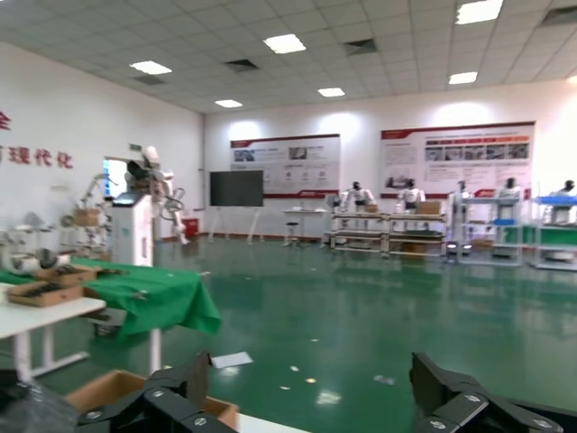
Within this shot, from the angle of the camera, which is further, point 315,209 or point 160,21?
point 315,209

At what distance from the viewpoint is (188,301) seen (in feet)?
6.584

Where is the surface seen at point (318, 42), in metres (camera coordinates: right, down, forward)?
(0.406, -2.526, 5.046)

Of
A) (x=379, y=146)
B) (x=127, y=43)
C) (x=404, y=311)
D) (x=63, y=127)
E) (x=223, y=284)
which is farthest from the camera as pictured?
(x=379, y=146)

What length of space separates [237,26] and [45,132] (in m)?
3.538

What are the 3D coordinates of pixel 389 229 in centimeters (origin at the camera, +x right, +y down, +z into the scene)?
(185.7, 20.1, 659.8)

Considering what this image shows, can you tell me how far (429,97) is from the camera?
22.408ft

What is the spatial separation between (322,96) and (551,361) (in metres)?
5.960

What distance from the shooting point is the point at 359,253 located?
6.852 meters

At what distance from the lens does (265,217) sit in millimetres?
7809

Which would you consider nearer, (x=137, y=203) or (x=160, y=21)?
(x=137, y=203)

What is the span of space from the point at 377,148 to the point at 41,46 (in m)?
5.953

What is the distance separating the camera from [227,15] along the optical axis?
174.05 inches

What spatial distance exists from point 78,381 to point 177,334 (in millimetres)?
852

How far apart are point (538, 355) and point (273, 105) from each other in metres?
6.671

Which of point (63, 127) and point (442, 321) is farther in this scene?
point (63, 127)

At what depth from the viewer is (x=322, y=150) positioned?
7418 mm

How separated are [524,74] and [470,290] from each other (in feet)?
13.301

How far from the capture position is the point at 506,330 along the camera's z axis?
3.096 metres

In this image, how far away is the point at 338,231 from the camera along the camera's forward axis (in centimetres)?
687.1

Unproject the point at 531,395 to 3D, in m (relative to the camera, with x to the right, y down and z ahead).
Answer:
(1.459, 1.070, 2.114)

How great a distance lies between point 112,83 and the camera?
21.768 feet

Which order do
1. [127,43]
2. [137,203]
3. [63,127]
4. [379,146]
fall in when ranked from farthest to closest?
1. [379,146]
2. [63,127]
3. [127,43]
4. [137,203]
